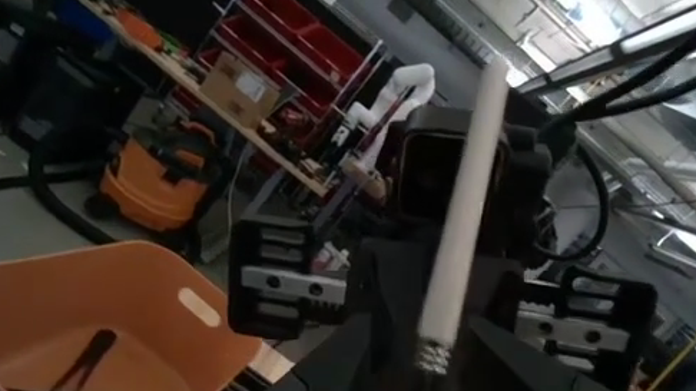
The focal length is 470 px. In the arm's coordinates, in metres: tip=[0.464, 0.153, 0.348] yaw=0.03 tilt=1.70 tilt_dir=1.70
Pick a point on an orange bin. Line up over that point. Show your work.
Orange bin: at (19, 312)
Where the gripper would land: (422, 339)
Error right in the picture ~ -0.207 m
Error up in the picture ~ 0.280 m
Picture right, in the arm's axes = (cos(yaw), sin(yaw)) = (cos(0.03), sin(0.03)) = (1.000, 0.030)
Picture up, in the arm's axes = (-sin(yaw), cos(yaw)) = (-0.030, 1.000)
Move = error right * picture right + error up * picture up = -0.207 * (1.000, 0.030) + 0.280 * (-0.030, 1.000) = (-0.215, 0.274) m
Target = tip + move = (0.464, 0.153) + (-0.215, 0.274) = (0.249, 0.427) m
Distance to move = sqrt((-0.215)**2 + 0.274**2) = 0.348 m
Already lined up (within 0.02 m)? 0.348 >= 0.02, so no
